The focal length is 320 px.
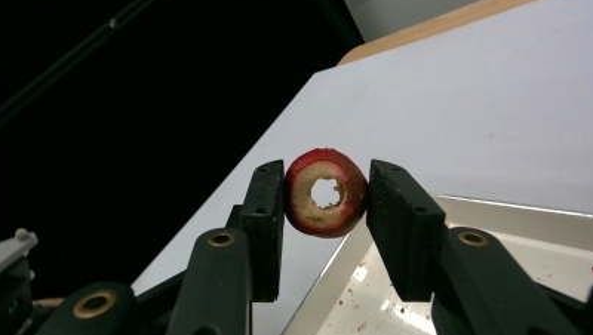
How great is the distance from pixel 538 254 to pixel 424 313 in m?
0.060

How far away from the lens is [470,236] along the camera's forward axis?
70 millimetres

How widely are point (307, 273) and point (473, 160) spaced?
0.143 m

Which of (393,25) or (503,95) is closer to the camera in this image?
(503,95)

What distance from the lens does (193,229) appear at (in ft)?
1.519

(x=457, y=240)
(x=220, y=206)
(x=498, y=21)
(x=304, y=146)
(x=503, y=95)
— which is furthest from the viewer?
(x=220, y=206)

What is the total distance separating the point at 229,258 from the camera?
6.3 centimetres

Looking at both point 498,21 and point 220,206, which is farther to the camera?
point 220,206

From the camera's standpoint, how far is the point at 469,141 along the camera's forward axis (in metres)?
0.229

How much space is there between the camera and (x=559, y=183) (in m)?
0.166

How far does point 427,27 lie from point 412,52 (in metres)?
0.097

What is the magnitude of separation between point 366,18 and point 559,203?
69.68 inches

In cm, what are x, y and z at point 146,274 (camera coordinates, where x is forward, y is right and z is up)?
(45.8, -21.4, -15.3)

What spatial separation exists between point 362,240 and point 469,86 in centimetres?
16.6

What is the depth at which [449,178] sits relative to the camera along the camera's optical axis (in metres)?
0.217

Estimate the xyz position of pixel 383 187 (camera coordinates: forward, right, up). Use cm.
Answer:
(8.8, 2.4, -0.5)

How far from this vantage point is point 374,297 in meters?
0.189

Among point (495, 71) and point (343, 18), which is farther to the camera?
point (343, 18)

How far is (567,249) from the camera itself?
142mm

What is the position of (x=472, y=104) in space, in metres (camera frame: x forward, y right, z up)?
(0.254, 0.140, 0.050)

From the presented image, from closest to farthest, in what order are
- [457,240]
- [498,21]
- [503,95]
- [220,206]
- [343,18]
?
[457,240] < [503,95] < [498,21] < [220,206] < [343,18]

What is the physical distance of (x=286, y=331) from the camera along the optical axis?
0.634ft

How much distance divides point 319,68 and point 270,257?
1.638m
